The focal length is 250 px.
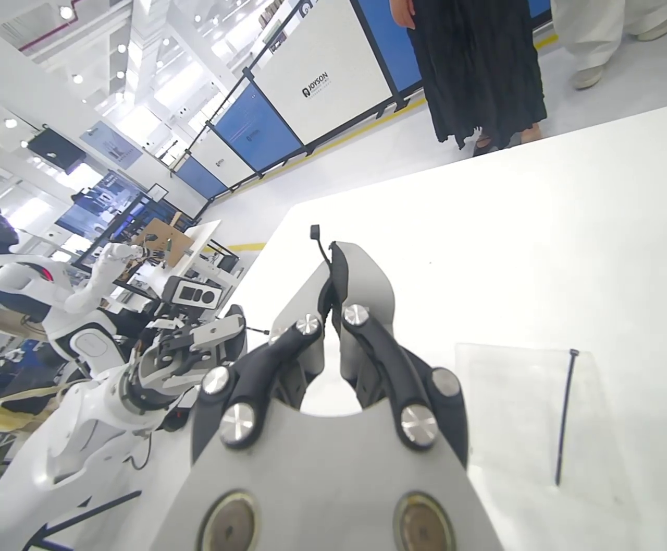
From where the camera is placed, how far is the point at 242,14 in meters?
3.666

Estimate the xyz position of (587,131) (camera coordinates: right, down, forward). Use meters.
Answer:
(0.332, -0.176, 0.312)

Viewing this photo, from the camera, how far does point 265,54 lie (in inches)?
91.38

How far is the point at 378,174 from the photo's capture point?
5.930ft

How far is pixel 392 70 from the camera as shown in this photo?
77.96 inches

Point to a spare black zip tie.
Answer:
(564, 412)

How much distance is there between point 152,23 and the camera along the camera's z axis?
3.541 metres

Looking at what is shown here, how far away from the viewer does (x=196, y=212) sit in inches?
185.00

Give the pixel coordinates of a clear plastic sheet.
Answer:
(501, 374)

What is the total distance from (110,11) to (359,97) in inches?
167.56

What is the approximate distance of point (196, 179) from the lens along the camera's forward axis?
14.342 ft

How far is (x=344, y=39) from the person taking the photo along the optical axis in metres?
1.918

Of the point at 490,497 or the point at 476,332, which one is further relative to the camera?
the point at 476,332

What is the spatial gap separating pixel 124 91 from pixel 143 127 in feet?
1.995

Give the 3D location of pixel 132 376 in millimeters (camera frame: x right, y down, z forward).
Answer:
(-232, 127, 260)

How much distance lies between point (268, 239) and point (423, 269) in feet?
6.870

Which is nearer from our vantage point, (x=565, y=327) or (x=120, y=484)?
(x=565, y=327)

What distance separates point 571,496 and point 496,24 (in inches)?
48.05

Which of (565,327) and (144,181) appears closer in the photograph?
(565,327)
